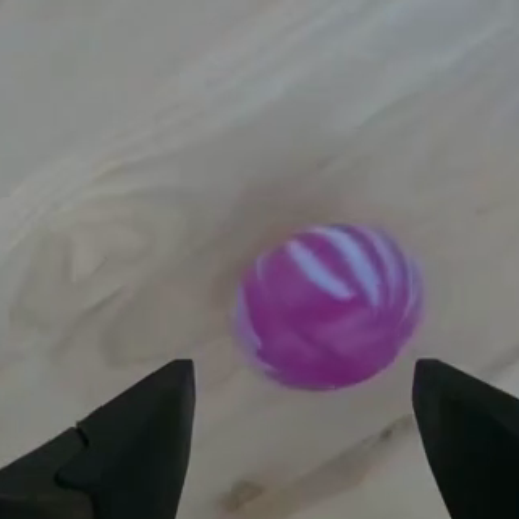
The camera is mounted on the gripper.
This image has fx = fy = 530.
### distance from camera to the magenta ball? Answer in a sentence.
Along the camera's viewing axis, the magenta ball is 5.2 inches out.

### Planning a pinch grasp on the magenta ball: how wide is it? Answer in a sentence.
The breadth of the magenta ball is about 1.9 inches.

